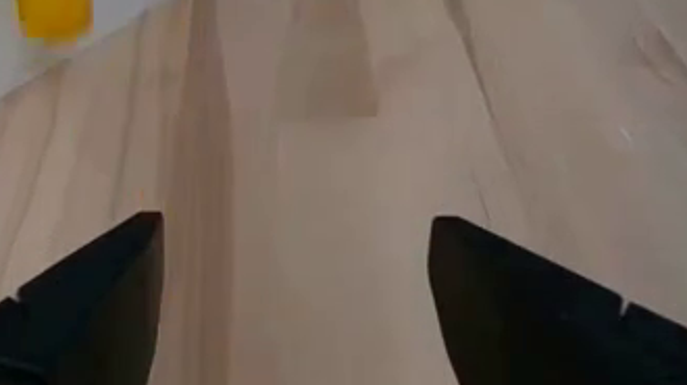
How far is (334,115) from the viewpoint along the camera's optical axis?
0.305 m

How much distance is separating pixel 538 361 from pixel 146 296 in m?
0.050

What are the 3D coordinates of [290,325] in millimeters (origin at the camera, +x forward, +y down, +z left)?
(236, 46, 19)

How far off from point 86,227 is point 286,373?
4.04 inches

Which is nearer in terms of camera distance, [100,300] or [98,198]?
[100,300]

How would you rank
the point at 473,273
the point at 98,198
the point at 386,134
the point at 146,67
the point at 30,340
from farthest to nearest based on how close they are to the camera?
1. the point at 146,67
2. the point at 386,134
3. the point at 98,198
4. the point at 473,273
5. the point at 30,340

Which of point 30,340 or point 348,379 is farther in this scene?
point 348,379

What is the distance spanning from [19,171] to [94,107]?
48 millimetres

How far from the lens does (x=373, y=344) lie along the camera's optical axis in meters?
0.232

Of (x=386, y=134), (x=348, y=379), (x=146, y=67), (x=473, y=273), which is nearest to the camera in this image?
(x=473, y=273)

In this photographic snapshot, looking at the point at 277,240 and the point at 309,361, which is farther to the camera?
the point at 277,240

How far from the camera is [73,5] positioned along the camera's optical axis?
7.05 inches

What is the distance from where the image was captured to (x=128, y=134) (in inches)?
11.74

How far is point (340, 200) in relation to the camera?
0.273 m

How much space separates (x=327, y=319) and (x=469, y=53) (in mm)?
161

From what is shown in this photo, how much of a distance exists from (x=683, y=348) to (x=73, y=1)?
16.7 centimetres

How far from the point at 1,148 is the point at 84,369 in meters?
0.264

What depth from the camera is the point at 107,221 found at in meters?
0.265

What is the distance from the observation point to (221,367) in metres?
0.226

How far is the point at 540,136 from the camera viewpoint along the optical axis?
295 mm

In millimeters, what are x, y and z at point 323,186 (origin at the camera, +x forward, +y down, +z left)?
(278, -3, 9)

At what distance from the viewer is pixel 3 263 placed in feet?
0.826

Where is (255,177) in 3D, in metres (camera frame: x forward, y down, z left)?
(0.281, -0.006, 0.038)
